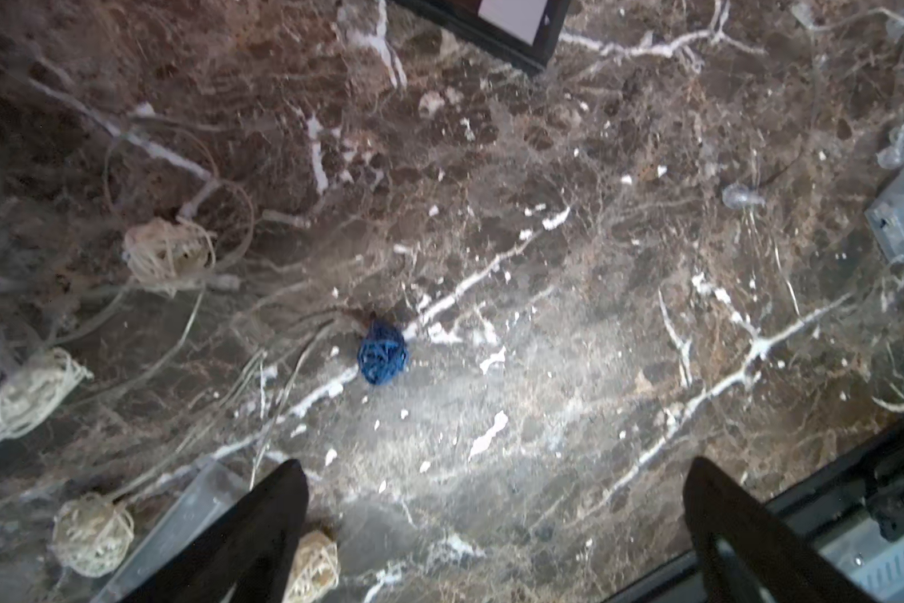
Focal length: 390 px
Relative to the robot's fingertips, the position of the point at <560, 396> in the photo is higher.
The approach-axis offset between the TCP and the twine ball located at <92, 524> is 1.9 in.
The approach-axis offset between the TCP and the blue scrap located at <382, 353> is 3.7 in.
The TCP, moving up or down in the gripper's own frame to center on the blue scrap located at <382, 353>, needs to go 1.6 in down.
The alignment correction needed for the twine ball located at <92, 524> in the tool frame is 7.5 in left and 3.9 in down.
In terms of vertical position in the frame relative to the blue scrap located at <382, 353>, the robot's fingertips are further down.
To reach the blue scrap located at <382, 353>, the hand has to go left.
